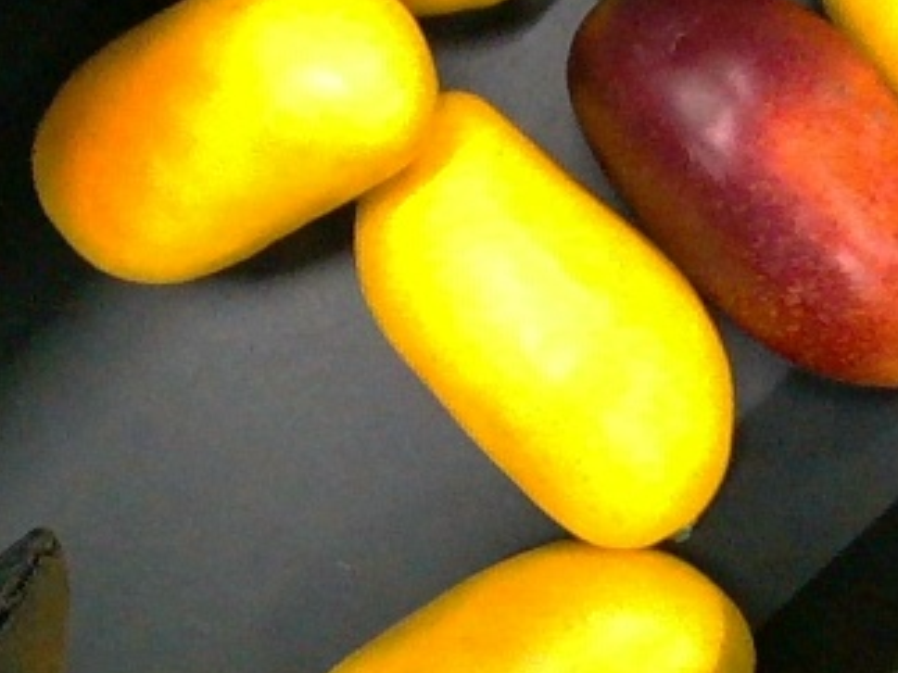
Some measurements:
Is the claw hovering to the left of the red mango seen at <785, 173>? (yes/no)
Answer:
Yes
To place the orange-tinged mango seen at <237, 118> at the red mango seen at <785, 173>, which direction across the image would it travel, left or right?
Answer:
Right
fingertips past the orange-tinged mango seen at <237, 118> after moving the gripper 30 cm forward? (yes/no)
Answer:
Yes
